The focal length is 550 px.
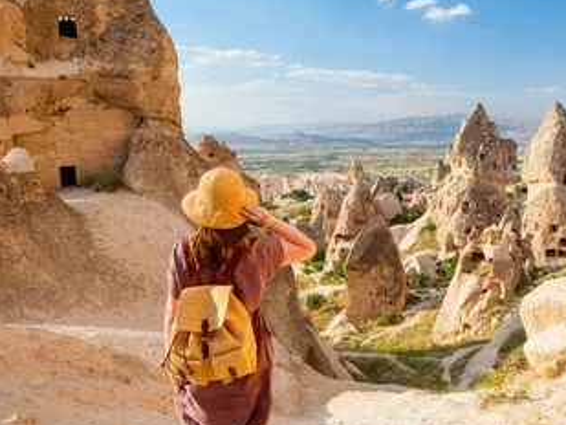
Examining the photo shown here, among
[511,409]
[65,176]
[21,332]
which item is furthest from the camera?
[65,176]

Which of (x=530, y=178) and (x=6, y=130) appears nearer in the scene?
(x=6, y=130)

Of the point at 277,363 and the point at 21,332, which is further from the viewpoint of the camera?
the point at 277,363

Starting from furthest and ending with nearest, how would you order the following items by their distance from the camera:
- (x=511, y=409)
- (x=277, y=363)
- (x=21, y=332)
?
(x=277, y=363) → (x=21, y=332) → (x=511, y=409)

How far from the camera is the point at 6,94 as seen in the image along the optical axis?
35.5ft

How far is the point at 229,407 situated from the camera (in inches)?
85.4

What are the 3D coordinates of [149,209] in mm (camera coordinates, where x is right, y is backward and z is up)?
(-2217, -9911, 31)

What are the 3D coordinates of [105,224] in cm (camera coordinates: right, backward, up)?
(-260, -879, -19)

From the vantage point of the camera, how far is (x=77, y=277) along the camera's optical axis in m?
7.79

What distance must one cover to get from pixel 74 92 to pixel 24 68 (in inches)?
34.5

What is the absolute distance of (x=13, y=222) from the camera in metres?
7.57

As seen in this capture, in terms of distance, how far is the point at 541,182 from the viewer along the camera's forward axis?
17774mm

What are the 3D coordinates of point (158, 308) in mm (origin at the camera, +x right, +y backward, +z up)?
(-1679, -7991, -1349)

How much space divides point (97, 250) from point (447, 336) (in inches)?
317

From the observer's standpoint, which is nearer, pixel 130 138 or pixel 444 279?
pixel 130 138

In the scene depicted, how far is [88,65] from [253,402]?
10454mm

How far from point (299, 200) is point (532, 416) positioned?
47.2m

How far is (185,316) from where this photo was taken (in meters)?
2.04

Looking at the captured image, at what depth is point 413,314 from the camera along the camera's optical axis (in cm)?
1527

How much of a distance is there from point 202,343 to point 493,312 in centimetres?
1139

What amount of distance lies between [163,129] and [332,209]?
48.5 ft

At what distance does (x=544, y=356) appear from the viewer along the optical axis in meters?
4.24

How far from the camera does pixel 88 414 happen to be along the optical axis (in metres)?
3.84
